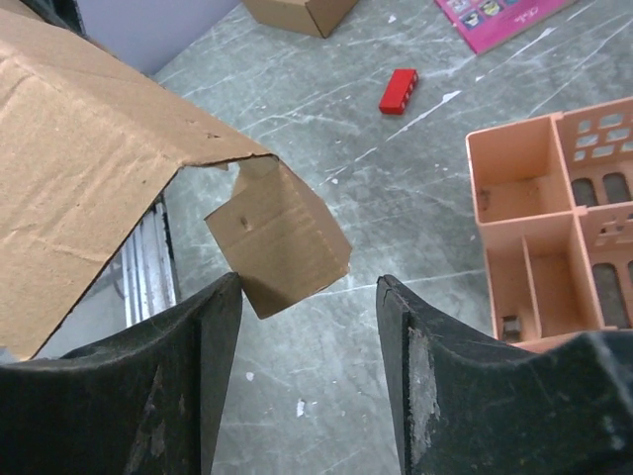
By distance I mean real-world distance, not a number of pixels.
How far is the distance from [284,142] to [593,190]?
1.202 feet

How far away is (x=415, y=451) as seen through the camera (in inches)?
3.55

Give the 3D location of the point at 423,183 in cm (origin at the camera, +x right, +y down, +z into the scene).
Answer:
(10.7, -5.5, 41.8)

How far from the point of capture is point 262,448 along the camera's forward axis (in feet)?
1.257

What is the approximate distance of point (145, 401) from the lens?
7.3 centimetres

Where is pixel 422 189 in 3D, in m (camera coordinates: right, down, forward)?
(0.106, -0.048, 0.416)

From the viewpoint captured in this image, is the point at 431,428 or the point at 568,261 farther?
the point at 568,261

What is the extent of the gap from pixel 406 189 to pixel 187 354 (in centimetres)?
36.0

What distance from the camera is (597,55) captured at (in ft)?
1.264

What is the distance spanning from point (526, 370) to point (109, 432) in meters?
0.061

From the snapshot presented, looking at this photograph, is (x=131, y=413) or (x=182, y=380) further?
(x=182, y=380)

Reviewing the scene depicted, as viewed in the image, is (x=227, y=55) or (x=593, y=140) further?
(x=227, y=55)

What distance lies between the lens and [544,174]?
0.358 meters

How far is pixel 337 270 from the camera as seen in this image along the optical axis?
0.140 meters

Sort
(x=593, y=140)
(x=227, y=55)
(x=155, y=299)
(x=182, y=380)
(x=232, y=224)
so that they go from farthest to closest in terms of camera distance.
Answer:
1. (x=227, y=55)
2. (x=155, y=299)
3. (x=593, y=140)
4. (x=232, y=224)
5. (x=182, y=380)

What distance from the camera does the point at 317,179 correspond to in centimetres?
48.7

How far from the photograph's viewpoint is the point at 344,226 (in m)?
0.441

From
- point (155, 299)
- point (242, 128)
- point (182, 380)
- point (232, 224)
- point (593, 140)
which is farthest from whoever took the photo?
point (242, 128)

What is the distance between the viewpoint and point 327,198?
1.532 ft

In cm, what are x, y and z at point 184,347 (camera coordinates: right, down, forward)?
(-3.4, 2.8, 9.5)

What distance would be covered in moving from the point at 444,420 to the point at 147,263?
57.7cm

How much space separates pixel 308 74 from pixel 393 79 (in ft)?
0.507
